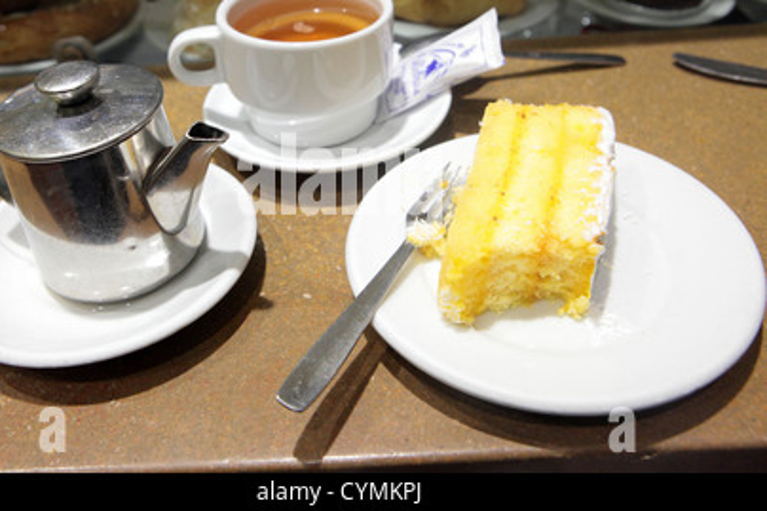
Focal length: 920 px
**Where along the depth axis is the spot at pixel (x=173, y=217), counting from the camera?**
Around 0.421 m.

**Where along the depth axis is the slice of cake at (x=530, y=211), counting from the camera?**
Around 0.414 m.

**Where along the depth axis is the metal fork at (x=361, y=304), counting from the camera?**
Around 0.402 m.

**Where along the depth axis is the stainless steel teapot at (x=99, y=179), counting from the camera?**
Around 0.394 m.

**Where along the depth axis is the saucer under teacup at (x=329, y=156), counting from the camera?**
Around 0.518 m.

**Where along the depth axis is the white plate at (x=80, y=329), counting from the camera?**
Around 0.417 m.

